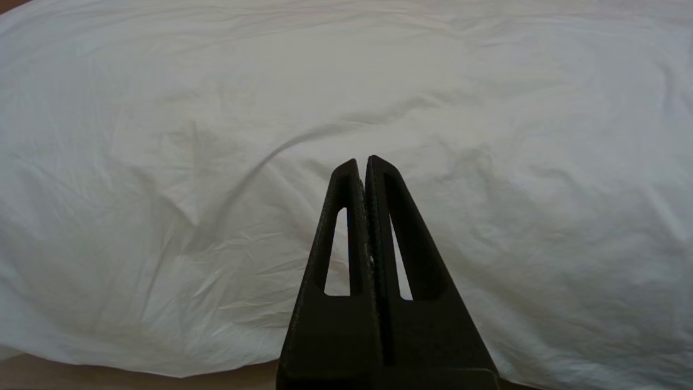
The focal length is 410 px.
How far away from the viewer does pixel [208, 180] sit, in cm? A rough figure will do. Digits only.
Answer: 42
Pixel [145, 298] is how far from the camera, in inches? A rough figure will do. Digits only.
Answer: 18
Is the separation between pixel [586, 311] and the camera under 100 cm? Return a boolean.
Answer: true
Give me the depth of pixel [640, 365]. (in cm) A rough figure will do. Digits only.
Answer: 53
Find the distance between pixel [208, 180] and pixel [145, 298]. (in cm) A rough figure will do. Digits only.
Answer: 17
